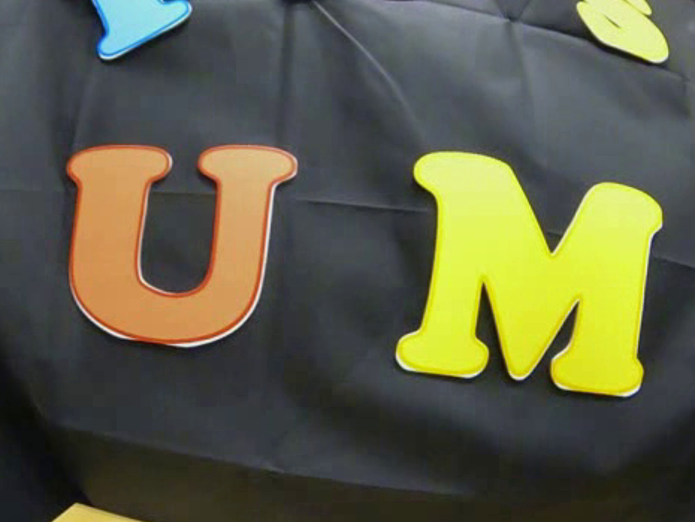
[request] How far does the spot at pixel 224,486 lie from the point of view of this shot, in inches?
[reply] 21.2 in
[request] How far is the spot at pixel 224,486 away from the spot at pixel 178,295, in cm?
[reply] 29.1 cm
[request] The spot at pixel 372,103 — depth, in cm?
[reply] 56.1 cm
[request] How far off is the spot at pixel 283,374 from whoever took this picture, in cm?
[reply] 53.8 cm
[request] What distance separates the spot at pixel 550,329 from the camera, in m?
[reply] 0.531 m
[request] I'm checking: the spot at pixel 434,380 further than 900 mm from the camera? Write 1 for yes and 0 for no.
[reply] 0
